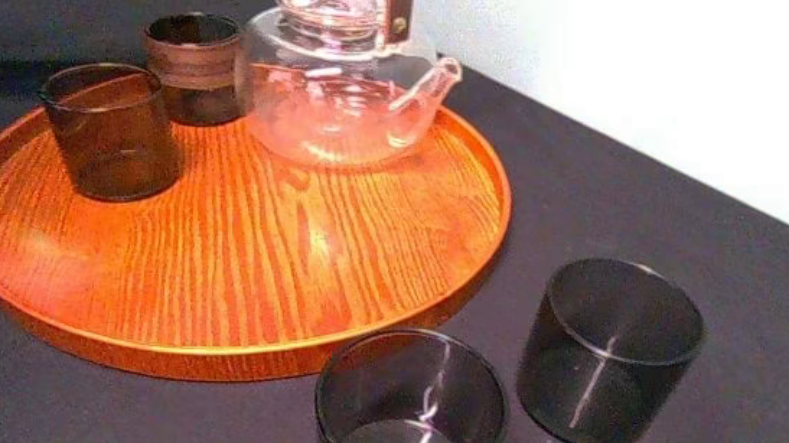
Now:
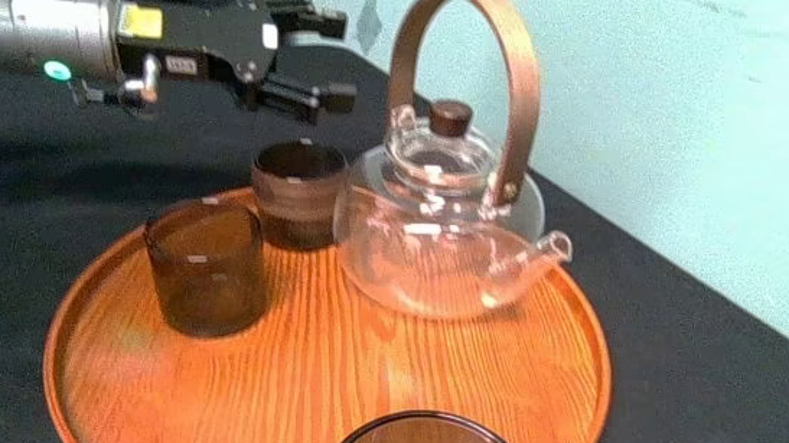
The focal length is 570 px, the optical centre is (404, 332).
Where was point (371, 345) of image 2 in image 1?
[287, 195]
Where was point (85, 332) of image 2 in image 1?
out of view
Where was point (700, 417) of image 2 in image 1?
[592, 226]
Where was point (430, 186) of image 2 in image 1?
[325, 30]
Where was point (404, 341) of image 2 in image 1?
[319, 189]
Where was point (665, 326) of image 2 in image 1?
[559, 162]
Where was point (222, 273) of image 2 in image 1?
[128, 127]
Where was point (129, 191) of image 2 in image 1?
[13, 86]
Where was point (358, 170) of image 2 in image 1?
[253, 28]
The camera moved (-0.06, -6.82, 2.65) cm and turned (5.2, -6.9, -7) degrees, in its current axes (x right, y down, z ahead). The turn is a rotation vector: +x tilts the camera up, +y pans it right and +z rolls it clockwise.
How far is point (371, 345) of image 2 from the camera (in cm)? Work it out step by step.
In image 1: (287, 195)
Lens distortion: small
Corrected for the turn = (287, 195) rotated by (-5.2, 6.9, 7) degrees = (372, 242)
Disparity in y = 242 - 345 = -103 px
Pixels from centre = 242 - 332 = -90 px
Depth = (focal length * move down - pixels from centre * move ahead) / disparity = (570 * (-6.82) - (-90) * 2.65) / (-103) = (-3887.4 - (-238.5)) / (-103) = -3648.9 / (-103) = 35.4 cm
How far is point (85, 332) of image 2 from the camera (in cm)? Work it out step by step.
In image 1: out of view, so can't triangulate
Depth by eye ≈ 33.5 cm
